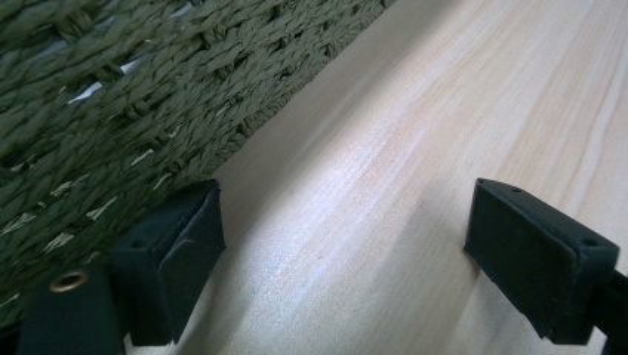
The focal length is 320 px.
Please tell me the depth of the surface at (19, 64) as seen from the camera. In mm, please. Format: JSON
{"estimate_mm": 55}

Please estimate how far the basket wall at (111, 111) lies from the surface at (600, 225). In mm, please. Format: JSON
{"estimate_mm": 147}

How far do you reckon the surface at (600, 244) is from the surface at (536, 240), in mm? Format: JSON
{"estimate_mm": 10}

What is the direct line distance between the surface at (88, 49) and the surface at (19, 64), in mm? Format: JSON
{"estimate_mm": 11}

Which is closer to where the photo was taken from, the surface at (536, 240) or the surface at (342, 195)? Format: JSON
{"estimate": "surface at (536, 240)"}

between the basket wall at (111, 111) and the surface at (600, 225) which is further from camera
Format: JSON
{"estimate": "surface at (600, 225)"}

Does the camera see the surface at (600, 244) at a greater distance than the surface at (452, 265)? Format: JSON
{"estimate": false}

